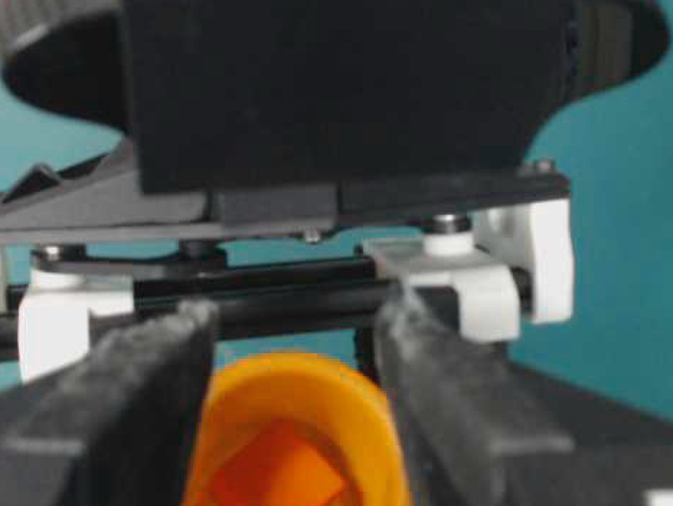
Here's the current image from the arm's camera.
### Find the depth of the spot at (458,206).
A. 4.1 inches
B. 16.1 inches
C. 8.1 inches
C.

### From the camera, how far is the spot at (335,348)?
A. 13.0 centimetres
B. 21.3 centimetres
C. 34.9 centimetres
C.

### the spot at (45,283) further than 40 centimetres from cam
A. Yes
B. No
B.

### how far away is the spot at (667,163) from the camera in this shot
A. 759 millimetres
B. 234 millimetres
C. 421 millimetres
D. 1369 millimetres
C.

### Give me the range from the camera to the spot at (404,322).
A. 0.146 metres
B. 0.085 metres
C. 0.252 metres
A.

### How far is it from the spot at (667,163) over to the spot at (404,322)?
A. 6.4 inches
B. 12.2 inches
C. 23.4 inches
B.

